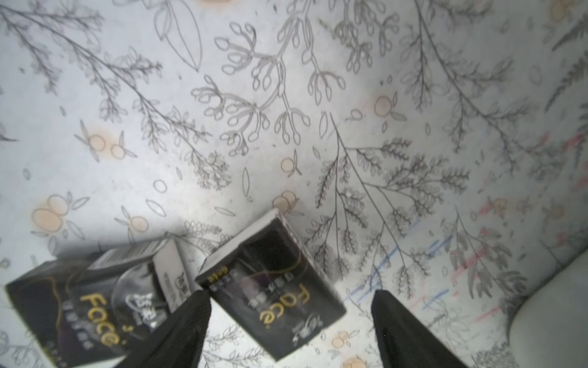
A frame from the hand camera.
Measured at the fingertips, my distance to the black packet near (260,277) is 2 centimeters.
